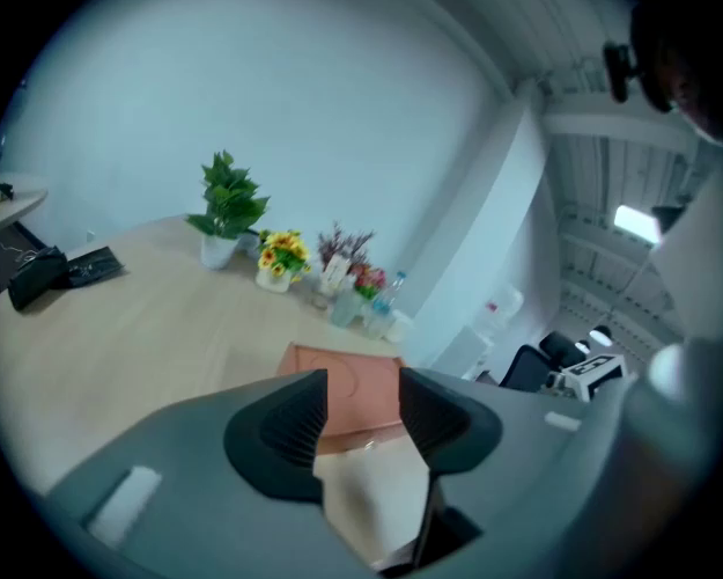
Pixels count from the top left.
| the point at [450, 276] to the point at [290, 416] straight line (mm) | 1085 |
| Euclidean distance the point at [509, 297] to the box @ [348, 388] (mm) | 1543 |
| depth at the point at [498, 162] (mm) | 772 |
